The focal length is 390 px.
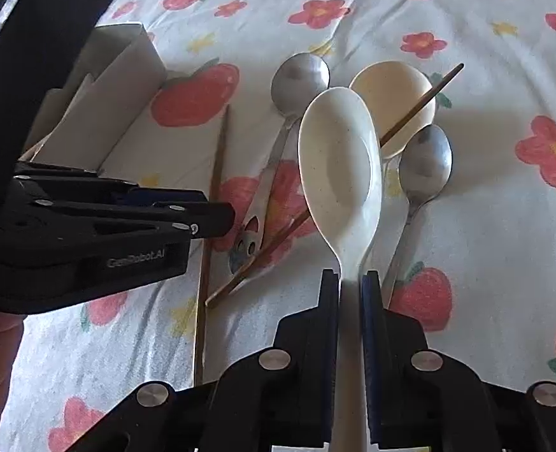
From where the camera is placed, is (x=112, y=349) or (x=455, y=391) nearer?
(x=455, y=391)

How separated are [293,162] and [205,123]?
0.085m

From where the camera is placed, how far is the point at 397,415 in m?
0.068

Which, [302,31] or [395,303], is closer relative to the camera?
[395,303]

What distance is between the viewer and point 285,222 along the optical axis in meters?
0.218

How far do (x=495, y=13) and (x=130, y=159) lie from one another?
0.330m

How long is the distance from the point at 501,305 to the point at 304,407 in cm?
13.3

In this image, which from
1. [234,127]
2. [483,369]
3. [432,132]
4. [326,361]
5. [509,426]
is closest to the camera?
[509,426]

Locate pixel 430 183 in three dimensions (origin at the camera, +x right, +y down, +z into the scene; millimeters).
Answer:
(81, -22, 198)

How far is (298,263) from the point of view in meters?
0.203

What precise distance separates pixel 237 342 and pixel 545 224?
0.561 feet

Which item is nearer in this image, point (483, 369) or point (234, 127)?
point (483, 369)

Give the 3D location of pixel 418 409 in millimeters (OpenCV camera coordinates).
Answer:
(26, 37, 69)

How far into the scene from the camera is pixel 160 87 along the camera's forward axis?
1.063ft

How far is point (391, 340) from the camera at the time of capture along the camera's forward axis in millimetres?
89

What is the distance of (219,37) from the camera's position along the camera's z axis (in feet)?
1.122

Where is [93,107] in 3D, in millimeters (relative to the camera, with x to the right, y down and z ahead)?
(-144, -84, 266)

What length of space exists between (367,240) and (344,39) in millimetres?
225

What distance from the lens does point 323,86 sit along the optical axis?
0.253m

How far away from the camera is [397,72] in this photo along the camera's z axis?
0.220 meters

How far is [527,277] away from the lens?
6.39 inches

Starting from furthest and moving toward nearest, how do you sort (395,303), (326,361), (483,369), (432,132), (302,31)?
(302,31) > (432,132) > (395,303) > (483,369) > (326,361)

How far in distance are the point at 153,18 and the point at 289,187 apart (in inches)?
13.29
